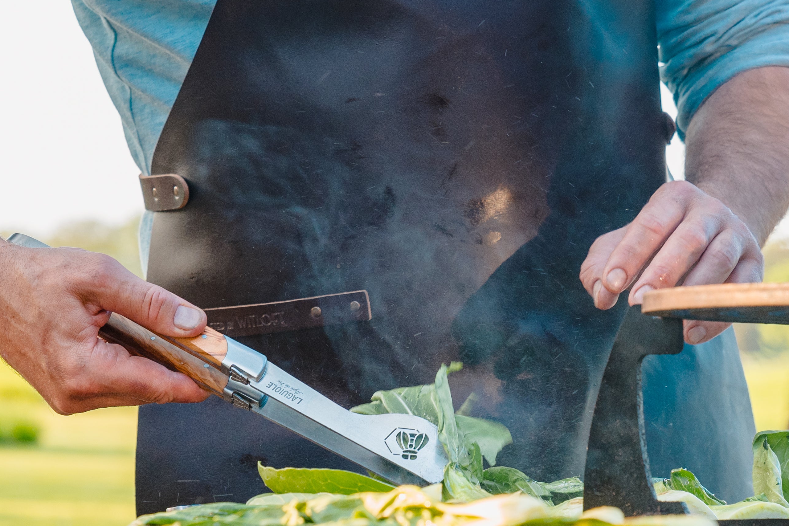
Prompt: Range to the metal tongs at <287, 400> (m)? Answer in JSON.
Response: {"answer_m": 1.33}

